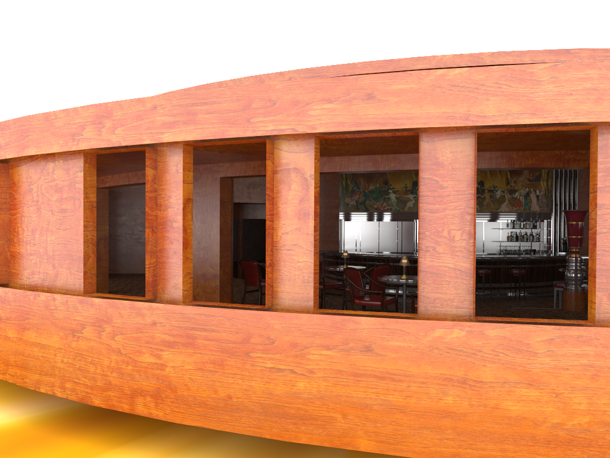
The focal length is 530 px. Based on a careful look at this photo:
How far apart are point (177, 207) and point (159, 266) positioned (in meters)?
0.61

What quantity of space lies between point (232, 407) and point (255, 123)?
2426mm

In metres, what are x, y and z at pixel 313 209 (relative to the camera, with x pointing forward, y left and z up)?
(4.50, -0.07, 0.23)

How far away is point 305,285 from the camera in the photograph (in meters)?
4.53

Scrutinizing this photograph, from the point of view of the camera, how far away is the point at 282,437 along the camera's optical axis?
4.37m

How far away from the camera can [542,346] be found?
3851 millimetres

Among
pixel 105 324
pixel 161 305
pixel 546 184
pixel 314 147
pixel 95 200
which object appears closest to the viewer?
pixel 314 147

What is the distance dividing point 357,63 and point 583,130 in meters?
3.01

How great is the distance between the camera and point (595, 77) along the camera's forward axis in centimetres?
376

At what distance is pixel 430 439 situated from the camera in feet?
13.2

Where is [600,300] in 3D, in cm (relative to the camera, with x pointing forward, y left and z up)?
(398, -222, -48)

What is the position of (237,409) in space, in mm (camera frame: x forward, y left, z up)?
(4524, 579, -1486)

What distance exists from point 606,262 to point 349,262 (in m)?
10.6

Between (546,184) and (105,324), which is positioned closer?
(105,324)

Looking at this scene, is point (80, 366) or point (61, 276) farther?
point (61, 276)

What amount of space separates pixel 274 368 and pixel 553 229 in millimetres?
13439

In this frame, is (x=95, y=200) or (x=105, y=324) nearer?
(x=105, y=324)

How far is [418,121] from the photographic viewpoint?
402 centimetres

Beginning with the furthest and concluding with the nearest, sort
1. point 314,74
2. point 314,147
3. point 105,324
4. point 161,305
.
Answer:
point 314,74, point 105,324, point 161,305, point 314,147

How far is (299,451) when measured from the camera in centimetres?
521

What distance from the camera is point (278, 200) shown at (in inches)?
181

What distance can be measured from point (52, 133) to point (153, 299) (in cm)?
207

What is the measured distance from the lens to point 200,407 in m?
4.66
